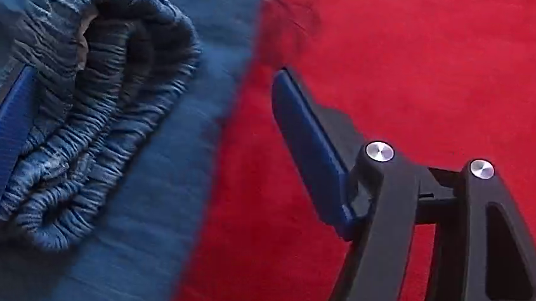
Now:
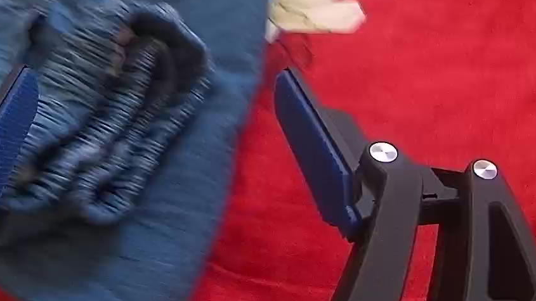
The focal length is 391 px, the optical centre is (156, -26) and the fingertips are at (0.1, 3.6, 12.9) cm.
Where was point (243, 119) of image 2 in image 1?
[228, 107]
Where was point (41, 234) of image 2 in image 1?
out of view
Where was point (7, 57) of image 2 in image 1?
out of view
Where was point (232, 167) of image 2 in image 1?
[212, 170]
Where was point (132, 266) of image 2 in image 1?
[89, 294]
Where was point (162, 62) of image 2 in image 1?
[135, 45]
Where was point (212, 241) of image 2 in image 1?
[183, 264]
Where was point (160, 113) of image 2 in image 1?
[131, 109]
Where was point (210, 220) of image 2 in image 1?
[180, 240]
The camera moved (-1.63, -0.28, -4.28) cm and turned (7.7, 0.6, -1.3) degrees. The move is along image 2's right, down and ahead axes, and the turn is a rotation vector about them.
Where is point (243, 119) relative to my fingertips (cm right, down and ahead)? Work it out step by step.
Match in image 1: (228, 107)
Lens distortion: too large to triangulate
Estimated depth ~ 16.1 cm
Right of the camera ~ 3.8 cm
Down from the camera ~ 6.4 cm
From the fingertips = (right, down, depth) - fingertips = (3.8, 6.4, 16.1) - (0.1, 3.6, 12.9) = (3.7, 2.8, 3.2) cm
Between the fingers? no
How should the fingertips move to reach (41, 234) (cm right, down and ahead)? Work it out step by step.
Match in image 1: out of view, so can't triangulate
Estimated depth ~ 13.7 cm
Right of the camera ~ -5.0 cm
Down from the camera ~ 11.4 cm
From the fingertips = (right, down, depth) - fingertips = (-5.0, 11.4, 13.7) - (0.1, 3.6, 12.9) = (-5.1, 7.8, 0.8) cm
Between the fingers? no
